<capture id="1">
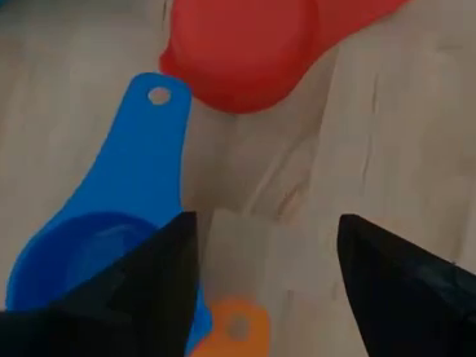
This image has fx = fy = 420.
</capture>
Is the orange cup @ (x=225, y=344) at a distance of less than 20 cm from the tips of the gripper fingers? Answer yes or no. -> Yes.
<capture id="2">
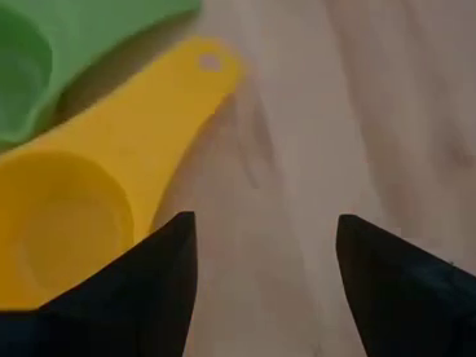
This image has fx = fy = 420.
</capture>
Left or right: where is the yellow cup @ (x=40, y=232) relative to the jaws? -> Left, that's it.
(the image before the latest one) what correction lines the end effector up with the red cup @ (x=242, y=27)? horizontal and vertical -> Approximately 0.9 cm to the left and 4.9 cm up.
